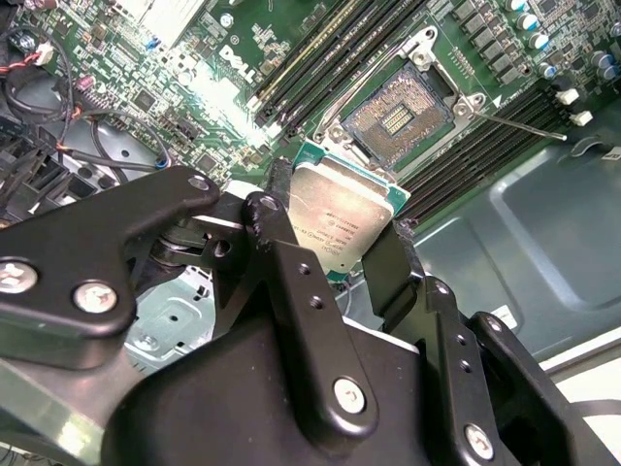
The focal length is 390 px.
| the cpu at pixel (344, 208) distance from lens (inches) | 5.7 |
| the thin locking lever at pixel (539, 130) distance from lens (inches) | 10.4 |
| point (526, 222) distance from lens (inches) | 9.9 |
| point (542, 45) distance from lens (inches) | 9.1 |
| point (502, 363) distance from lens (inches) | 4.1 |
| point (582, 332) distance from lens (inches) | 6.9 |
